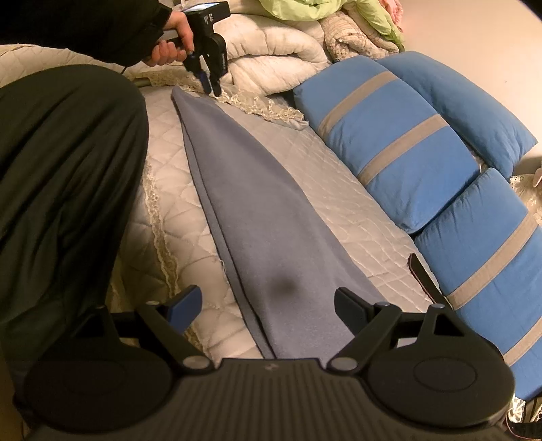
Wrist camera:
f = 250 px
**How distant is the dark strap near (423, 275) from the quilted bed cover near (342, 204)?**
approx. 23.6 centimeters

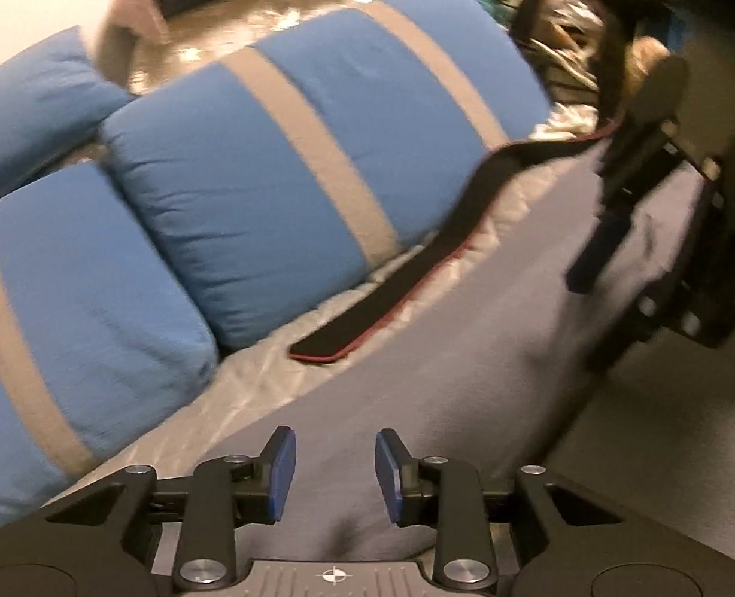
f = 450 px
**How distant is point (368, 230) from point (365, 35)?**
approx. 27.0 centimeters

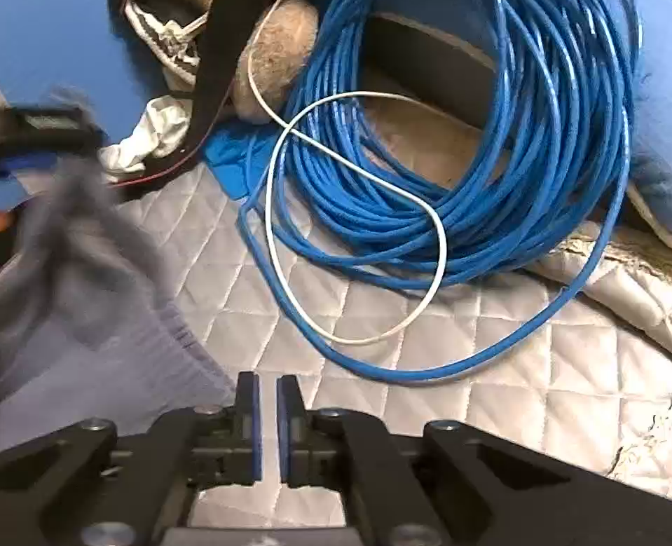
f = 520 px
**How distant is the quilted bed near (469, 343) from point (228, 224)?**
approx. 23.3 centimeters

